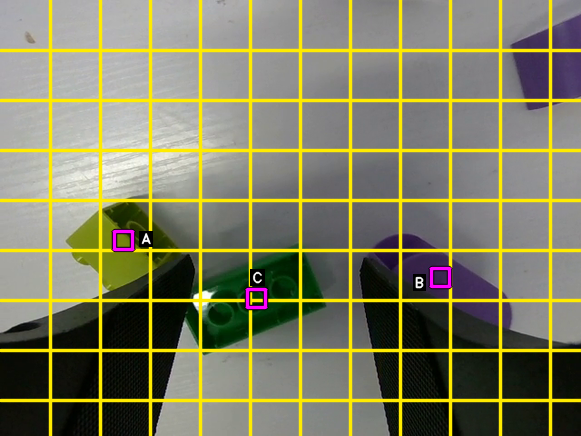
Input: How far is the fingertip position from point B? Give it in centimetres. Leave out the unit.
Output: 6.8
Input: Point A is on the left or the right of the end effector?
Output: left
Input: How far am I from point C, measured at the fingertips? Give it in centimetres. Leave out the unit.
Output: 2.8
